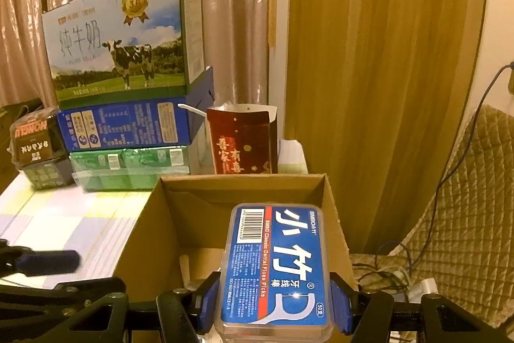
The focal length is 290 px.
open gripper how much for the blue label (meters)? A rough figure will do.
approximately 0.04 meters
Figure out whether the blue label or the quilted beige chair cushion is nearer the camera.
the blue label
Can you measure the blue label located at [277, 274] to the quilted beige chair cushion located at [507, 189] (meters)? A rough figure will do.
approximately 0.54 meters
